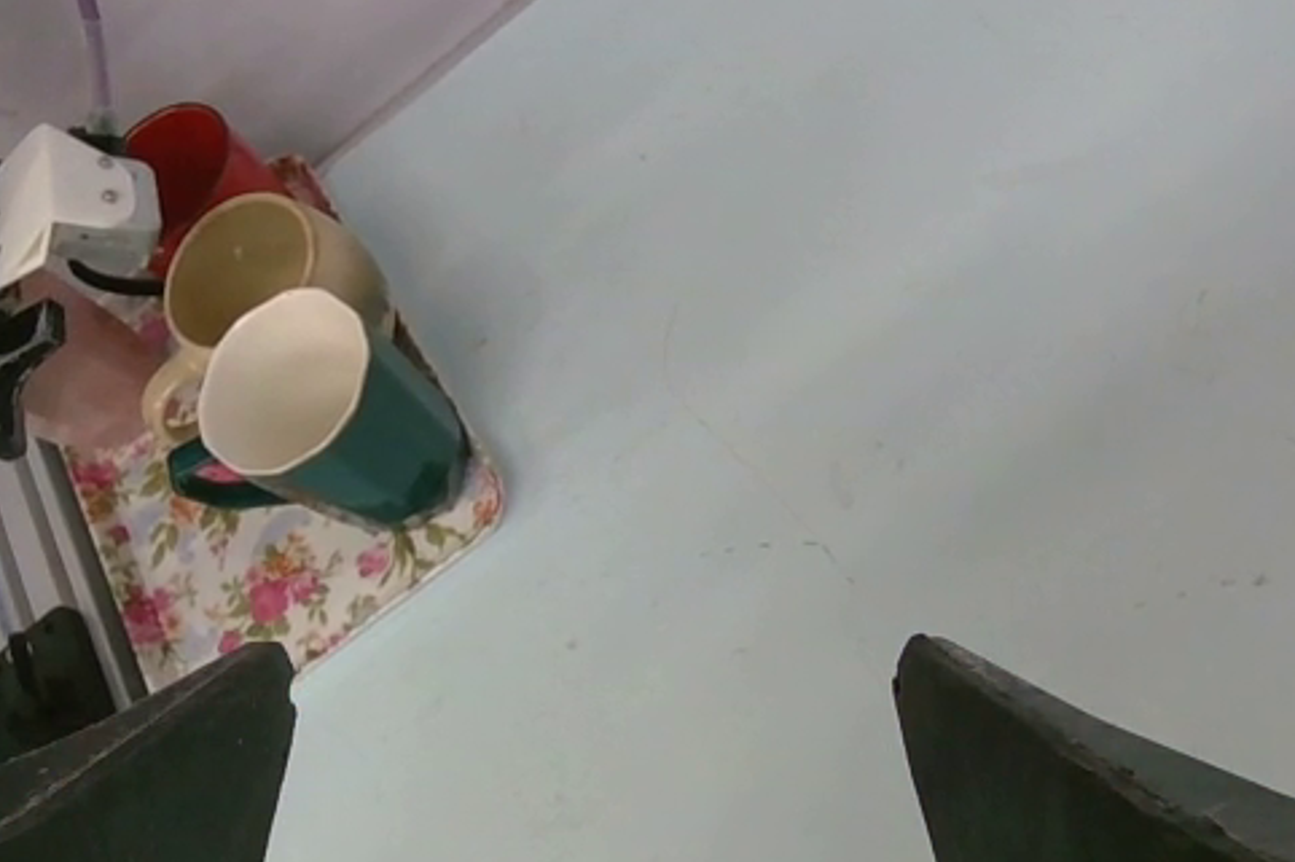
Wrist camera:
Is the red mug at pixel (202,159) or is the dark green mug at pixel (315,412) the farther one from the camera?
The red mug, I'd say.
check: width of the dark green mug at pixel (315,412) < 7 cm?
No.
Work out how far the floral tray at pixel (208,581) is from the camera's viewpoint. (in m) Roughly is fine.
0.55 m from the camera.
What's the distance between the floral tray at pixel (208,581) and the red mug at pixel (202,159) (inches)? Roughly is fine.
~9 in
